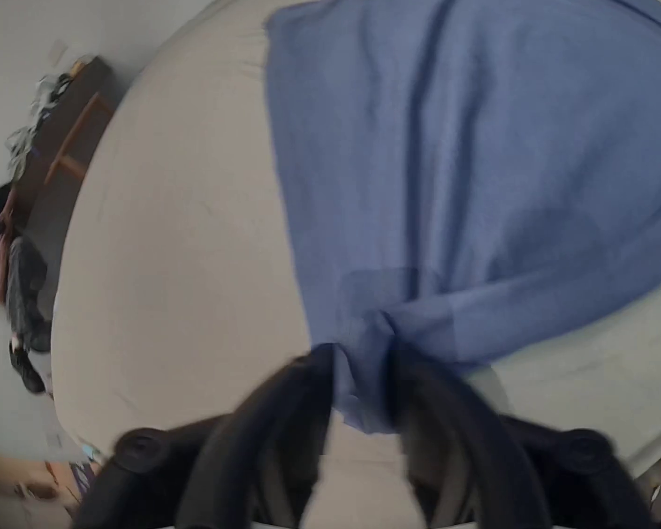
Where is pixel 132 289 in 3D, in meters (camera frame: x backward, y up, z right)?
(-0.238, -0.033, -0.213)

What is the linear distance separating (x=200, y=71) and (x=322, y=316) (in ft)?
1.525

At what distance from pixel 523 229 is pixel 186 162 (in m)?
0.308

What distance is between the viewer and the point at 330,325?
0.459 ft

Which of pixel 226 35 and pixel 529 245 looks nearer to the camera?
pixel 529 245

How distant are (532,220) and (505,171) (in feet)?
0.101

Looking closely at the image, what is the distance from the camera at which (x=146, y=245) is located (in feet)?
0.801

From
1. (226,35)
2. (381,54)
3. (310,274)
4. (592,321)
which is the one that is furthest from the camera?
(226,35)

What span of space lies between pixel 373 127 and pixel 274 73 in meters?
0.165

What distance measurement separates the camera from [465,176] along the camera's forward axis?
124mm

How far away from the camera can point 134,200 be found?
11.45 inches

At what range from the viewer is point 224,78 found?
0.945 ft

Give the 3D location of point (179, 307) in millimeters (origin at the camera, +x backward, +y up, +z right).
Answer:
(-197, -38, -123)

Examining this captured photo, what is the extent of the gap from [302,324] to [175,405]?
141 mm

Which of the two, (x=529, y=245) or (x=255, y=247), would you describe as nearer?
(x=529, y=245)

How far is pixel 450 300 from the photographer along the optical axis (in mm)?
110

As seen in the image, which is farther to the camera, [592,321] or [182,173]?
[182,173]

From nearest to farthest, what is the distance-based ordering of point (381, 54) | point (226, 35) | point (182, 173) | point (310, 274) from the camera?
point (310, 274), point (381, 54), point (182, 173), point (226, 35)

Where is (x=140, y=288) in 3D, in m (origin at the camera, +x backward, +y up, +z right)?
(-0.231, -0.030, -0.195)

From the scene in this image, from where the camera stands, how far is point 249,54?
28.5 cm

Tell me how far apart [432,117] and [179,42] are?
996mm

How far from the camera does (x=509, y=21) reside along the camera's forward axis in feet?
0.423

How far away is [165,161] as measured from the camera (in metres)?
0.279
